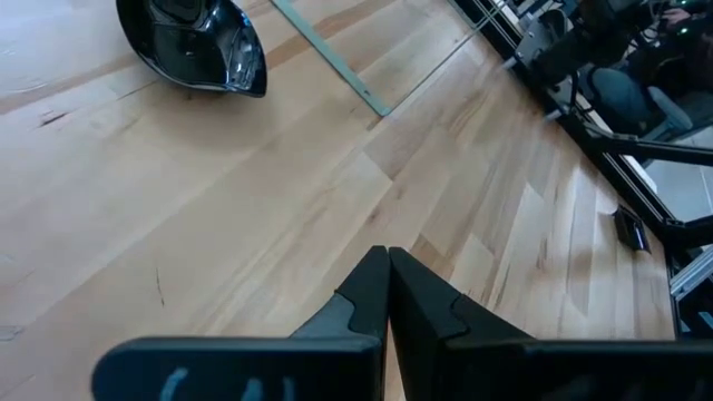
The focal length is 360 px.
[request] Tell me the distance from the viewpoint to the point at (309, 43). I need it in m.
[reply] 0.318 meters
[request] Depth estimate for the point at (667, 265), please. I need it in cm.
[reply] 58.0 centimeters
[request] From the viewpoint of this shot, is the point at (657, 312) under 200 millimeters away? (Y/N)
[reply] N
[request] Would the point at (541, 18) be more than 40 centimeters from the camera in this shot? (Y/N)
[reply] Y
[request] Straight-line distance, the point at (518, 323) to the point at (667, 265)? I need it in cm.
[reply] 44.1 centimeters
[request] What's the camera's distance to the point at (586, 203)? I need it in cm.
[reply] 50.6 centimeters
